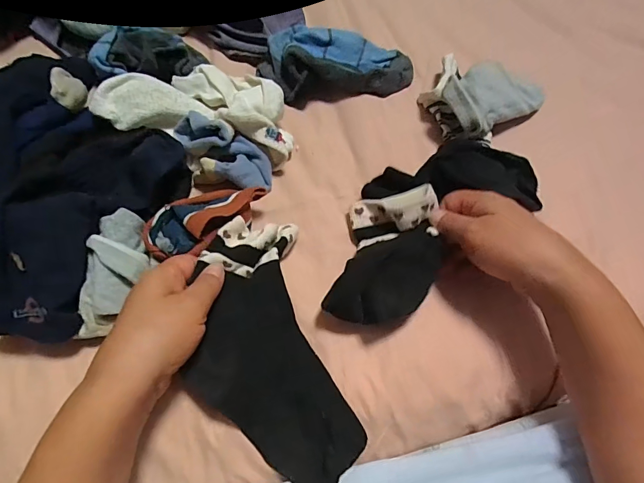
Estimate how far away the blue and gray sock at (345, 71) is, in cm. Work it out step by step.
Endpoints: (258, 72), (406, 55)
Real span ≈ 15.4 cm
Span in the image = √((406 − 258)² + (72 − 55)²) = 149 px
Focal length ≈ 400 px
Distance from the camera = focal length × real span / span in the image = 400 × 15.4 / 149 = 41.3 cm
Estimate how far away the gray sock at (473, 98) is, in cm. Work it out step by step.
Endpoints: (417, 98), (544, 98)
Real span ≈ 12.8 cm
Span in the image = 544 − 417 = 127 px
Distance from the camera = focal length × real span / span in the image = 400 × 12.8 / 127 = 40.3 cm
